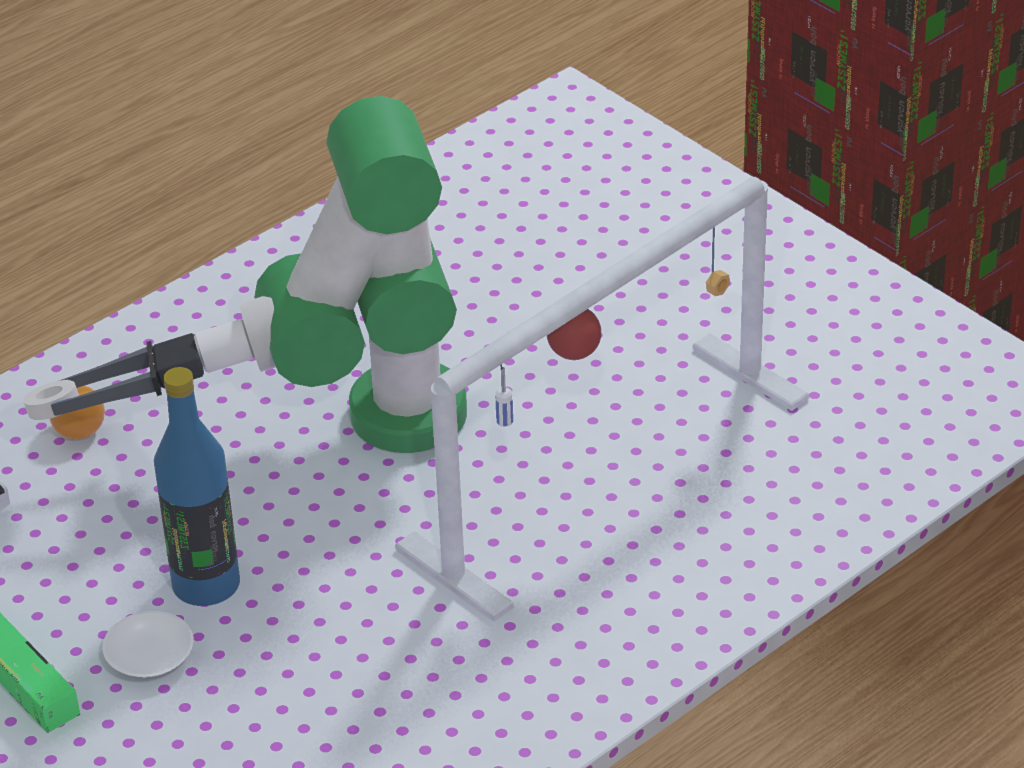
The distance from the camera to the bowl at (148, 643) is 3.2 m.
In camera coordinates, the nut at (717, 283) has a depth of 3.3 m.
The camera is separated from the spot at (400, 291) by 3.2 m.
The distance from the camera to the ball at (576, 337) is 3.1 m.
